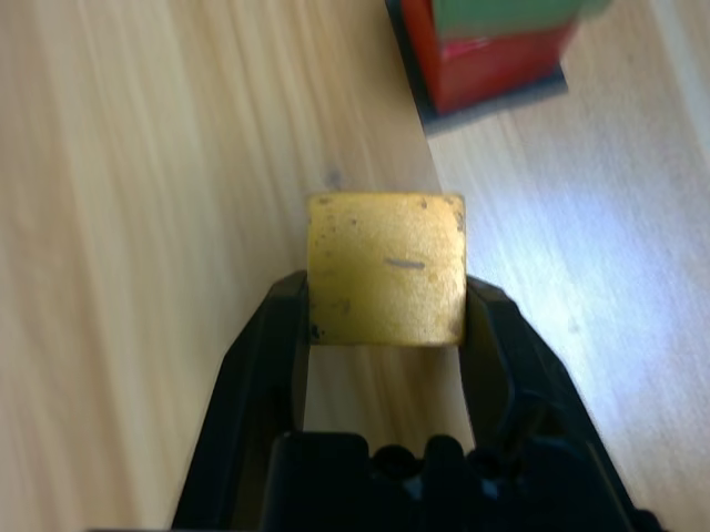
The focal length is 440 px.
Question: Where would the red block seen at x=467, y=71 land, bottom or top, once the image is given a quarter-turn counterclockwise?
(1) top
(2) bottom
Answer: (1) top

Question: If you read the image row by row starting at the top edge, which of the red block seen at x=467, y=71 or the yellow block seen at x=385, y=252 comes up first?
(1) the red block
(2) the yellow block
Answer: (1) the red block

